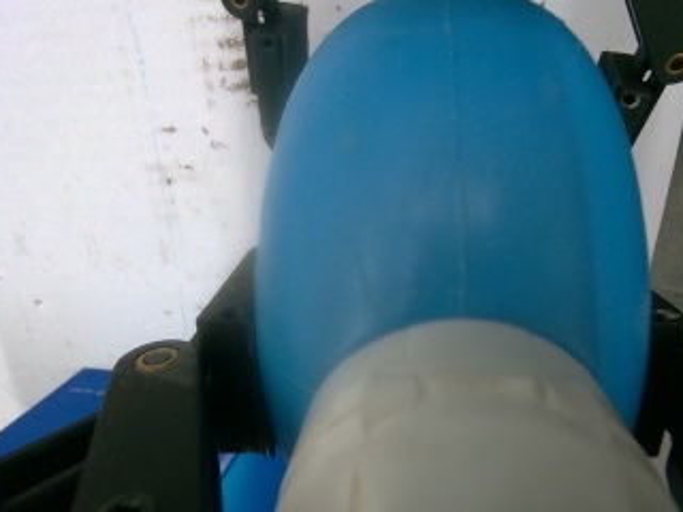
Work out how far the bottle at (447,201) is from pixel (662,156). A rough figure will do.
9 inches

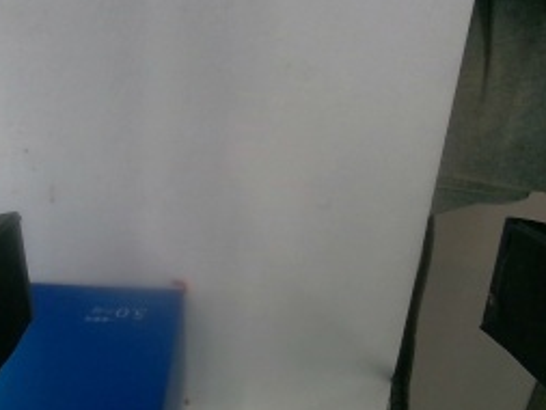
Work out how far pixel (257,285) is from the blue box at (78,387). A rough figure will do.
5 inches

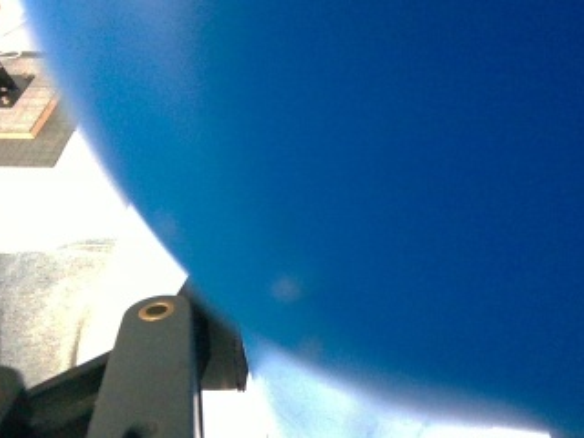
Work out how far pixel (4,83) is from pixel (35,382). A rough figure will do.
59 inches

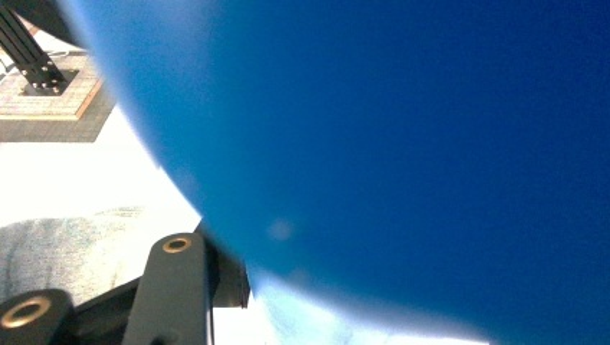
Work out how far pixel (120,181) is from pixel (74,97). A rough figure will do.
23 inches

